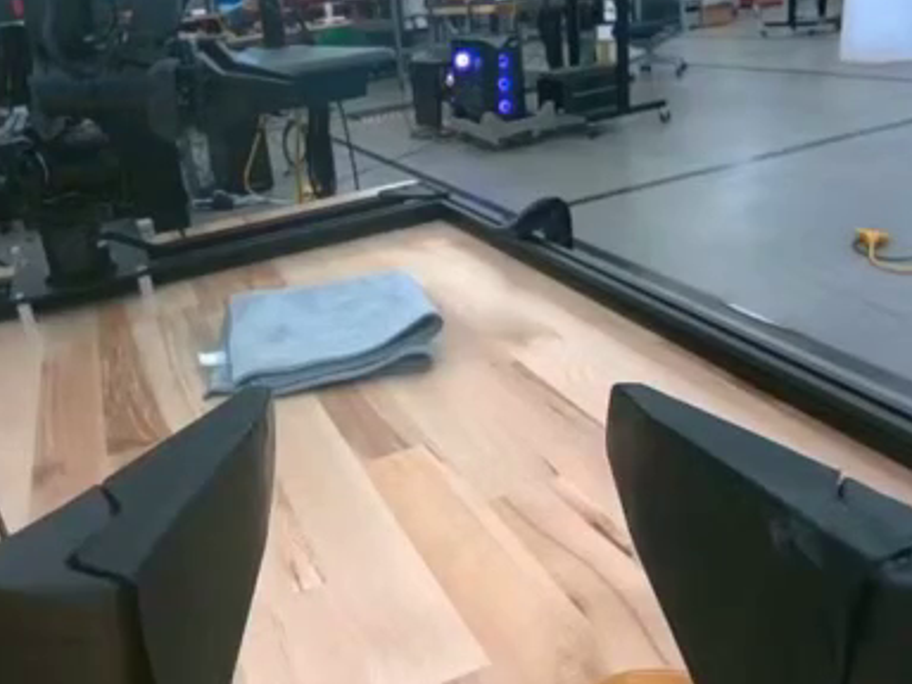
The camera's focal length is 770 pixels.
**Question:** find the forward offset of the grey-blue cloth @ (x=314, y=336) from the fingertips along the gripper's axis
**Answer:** 40.2 centimetres

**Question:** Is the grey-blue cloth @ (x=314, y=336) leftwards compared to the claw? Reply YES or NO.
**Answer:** YES

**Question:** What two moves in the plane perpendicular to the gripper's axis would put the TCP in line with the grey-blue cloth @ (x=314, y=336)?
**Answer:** 4.9 centimetres left, then 17.5 centimetres down

